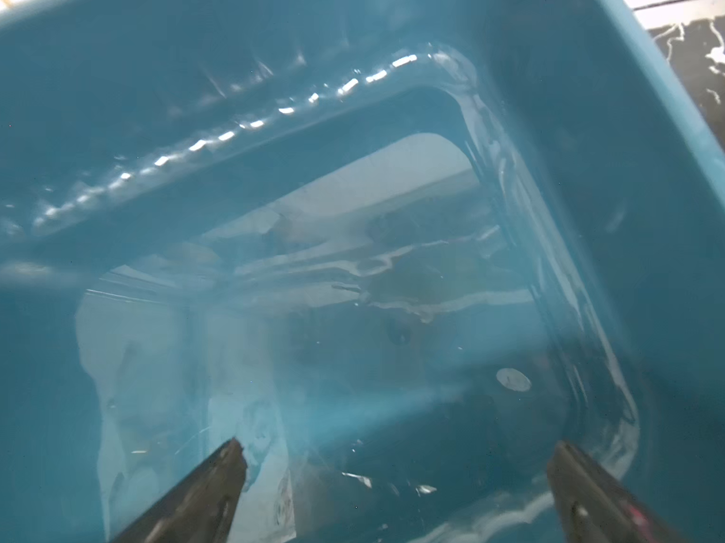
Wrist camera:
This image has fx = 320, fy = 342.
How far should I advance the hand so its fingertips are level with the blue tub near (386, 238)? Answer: 9.0 cm.
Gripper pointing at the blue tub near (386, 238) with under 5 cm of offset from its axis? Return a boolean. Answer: True
